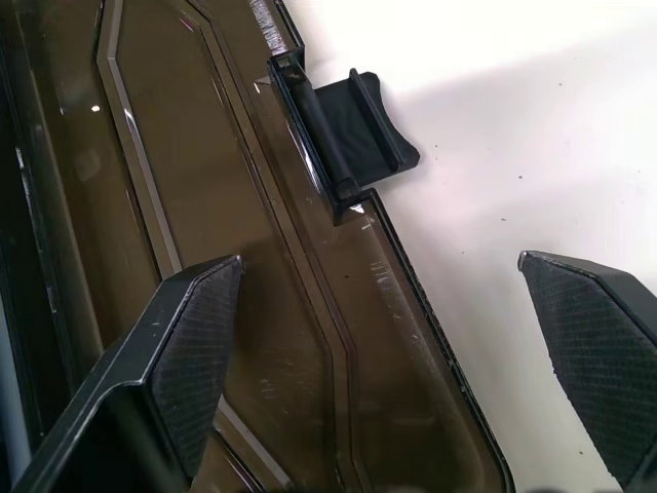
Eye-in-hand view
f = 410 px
How far away does the lid at pixel (258, 309) sit from the point where this was shot? approx. 10.0 centimetres
Measure the lid at pixel (258, 309) to the spot at (351, 26), straight line. approx. 9.5 centimetres
What's the depth to the spot at (479, 102)? approx. 12.3 centimetres
how far away is the spot at (414, 235) from the spot at (479, 102) approx. 4.8 centimetres
the spot at (604, 342) further than 3 centimetres from cam yes
What's the depth of the spot at (497, 133) in this frame? approx. 12.1 centimetres
what is distance of the spot at (414, 235) to the camera approx. 11.3 centimetres
